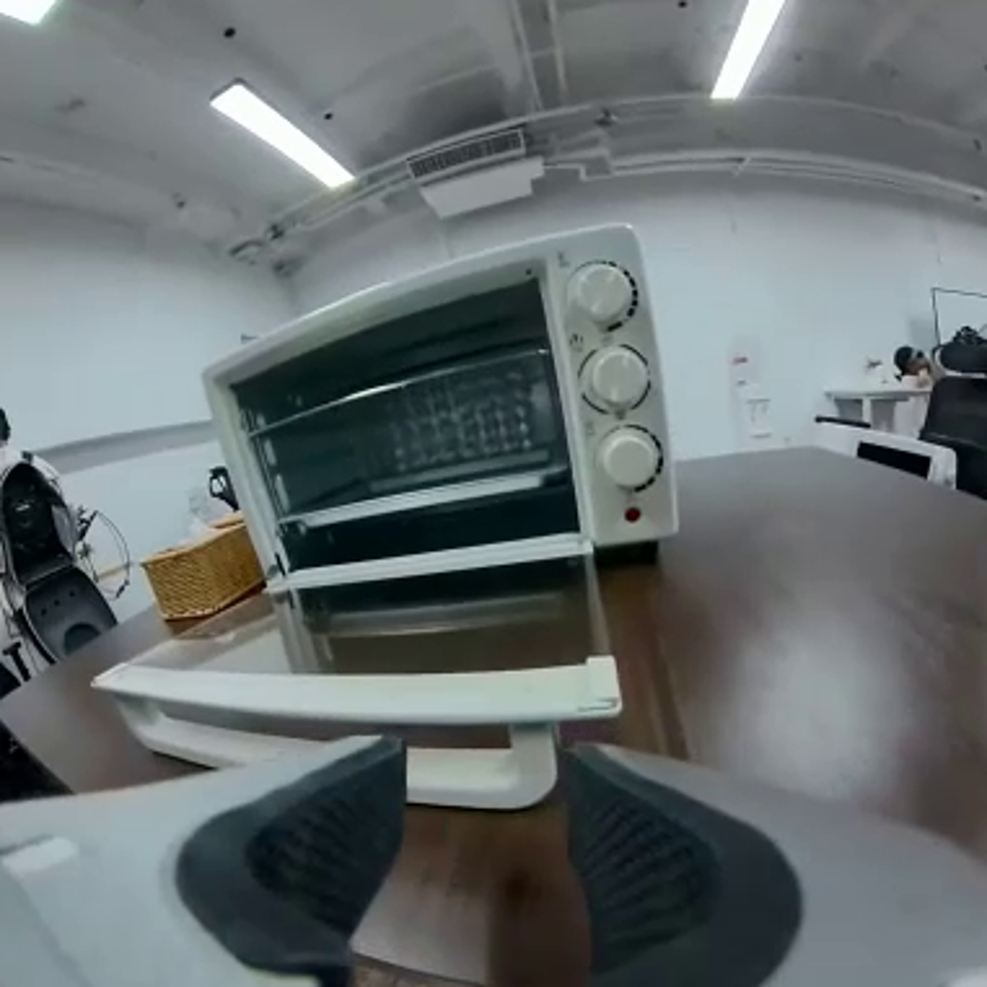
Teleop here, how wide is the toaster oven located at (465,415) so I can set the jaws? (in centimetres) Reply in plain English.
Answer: Close to 25 centimetres.
